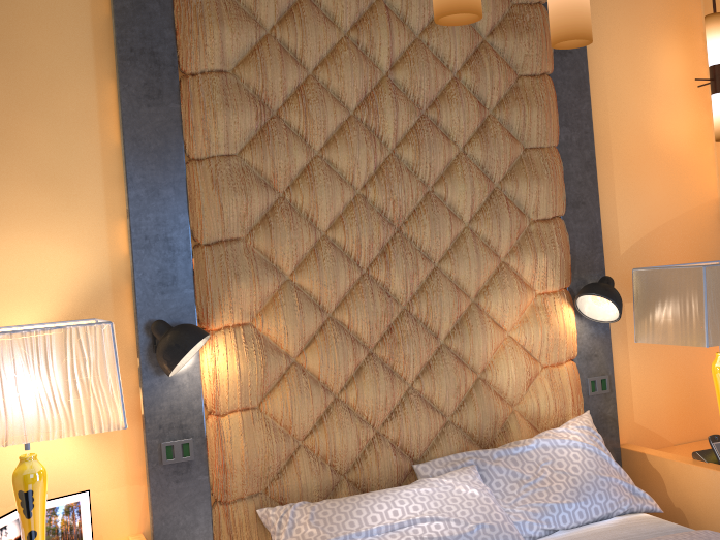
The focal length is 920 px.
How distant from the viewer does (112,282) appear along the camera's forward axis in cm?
312

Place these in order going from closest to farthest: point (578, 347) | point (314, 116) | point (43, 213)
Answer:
1. point (43, 213)
2. point (314, 116)
3. point (578, 347)

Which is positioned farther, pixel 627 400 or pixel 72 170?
pixel 627 400

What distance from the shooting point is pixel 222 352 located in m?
3.15

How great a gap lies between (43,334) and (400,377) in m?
1.37

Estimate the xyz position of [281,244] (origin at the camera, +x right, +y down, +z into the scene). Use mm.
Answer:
(-274, -91, 3231)

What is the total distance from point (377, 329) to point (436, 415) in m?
0.41

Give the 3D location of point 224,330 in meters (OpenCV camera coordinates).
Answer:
(-0.46, 0.21, 3.17)

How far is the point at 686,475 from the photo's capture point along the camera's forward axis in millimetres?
3409

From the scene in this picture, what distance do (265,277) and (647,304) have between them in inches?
59.0

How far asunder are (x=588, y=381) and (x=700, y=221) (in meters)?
0.96

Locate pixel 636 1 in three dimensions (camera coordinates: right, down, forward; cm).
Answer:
(122, -118, 394)

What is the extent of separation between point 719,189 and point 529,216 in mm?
1062

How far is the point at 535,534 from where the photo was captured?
313cm

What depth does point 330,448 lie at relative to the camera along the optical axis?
328cm

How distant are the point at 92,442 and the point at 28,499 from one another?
47cm

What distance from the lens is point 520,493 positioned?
3.27m

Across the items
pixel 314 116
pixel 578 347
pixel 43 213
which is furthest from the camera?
pixel 578 347

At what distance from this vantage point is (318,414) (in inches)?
129

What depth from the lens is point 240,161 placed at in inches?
127

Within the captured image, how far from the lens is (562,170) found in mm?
3688

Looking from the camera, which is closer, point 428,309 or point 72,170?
point 72,170

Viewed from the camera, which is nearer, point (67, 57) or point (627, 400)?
point (67, 57)
